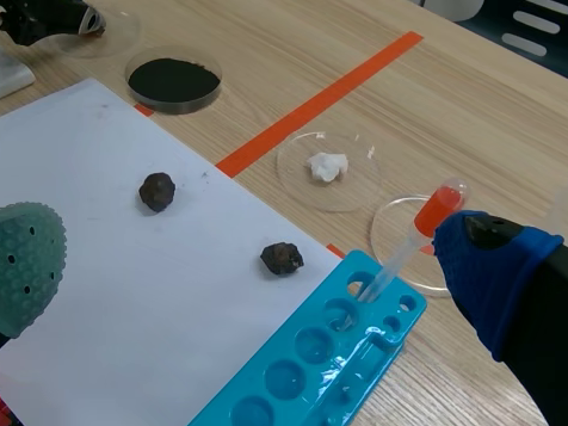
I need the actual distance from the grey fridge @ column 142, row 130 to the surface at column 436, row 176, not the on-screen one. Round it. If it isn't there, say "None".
None
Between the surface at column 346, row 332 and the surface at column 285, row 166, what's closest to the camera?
The surface at column 346, row 332.
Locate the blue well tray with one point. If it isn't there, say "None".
column 300, row 384
